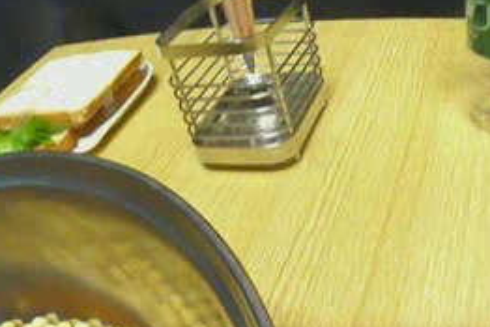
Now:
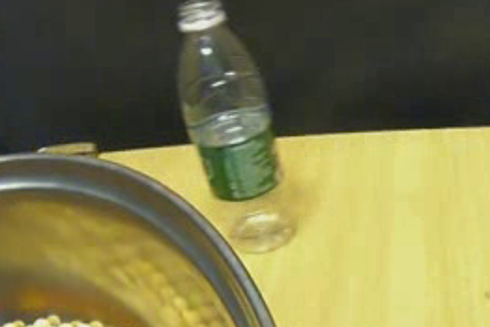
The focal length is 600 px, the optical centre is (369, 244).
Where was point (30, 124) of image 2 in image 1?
[174, 3]
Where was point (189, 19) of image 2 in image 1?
out of view
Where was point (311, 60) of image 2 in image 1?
out of view
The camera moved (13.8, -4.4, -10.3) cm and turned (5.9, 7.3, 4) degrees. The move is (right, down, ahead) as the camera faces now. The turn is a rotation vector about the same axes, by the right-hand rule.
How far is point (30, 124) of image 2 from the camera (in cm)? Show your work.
Same point in image 1: (174, 3)
Lens distortion: too large to triangulate
Depth ≈ 68.8 cm
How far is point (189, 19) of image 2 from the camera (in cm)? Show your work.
Same point in image 1: out of view, so can't triangulate
Depth ≈ 36.2 cm
